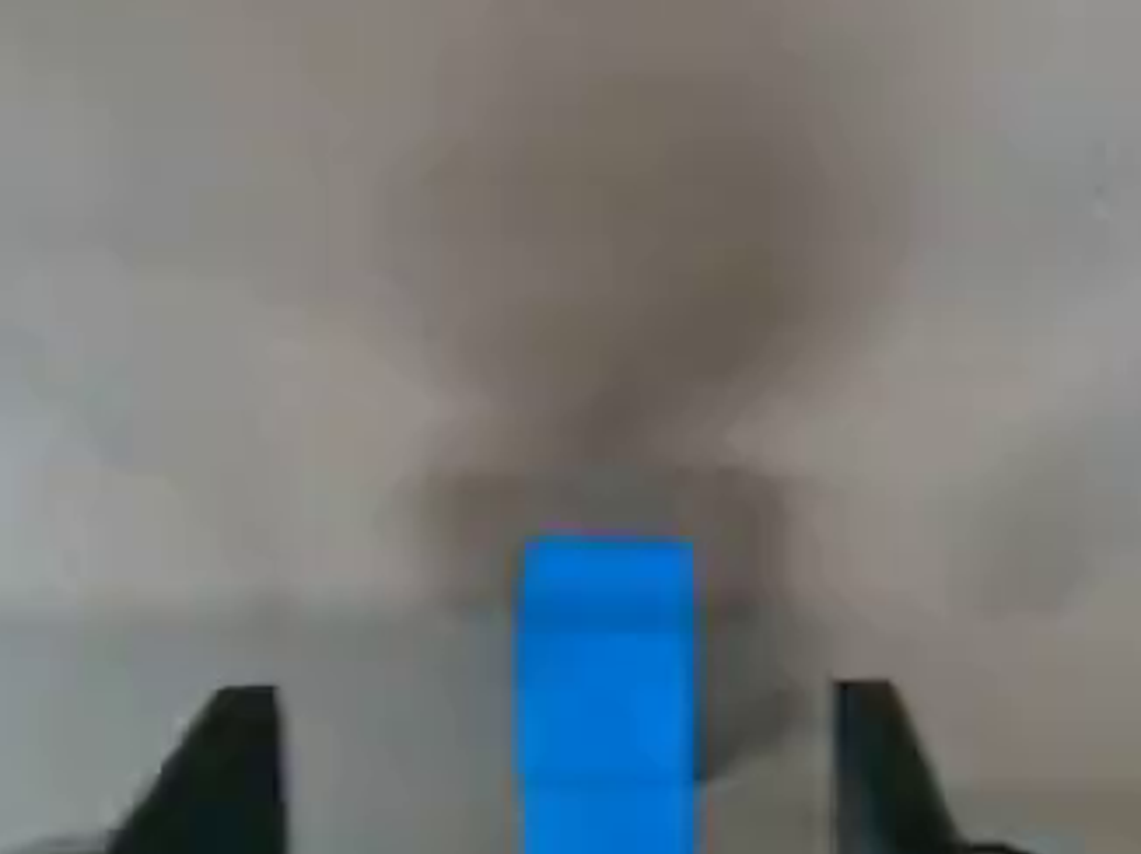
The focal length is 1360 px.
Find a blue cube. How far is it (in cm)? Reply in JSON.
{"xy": [610, 715], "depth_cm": 13.7}
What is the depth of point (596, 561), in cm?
14.3
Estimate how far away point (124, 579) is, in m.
0.17
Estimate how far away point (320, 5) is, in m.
0.14
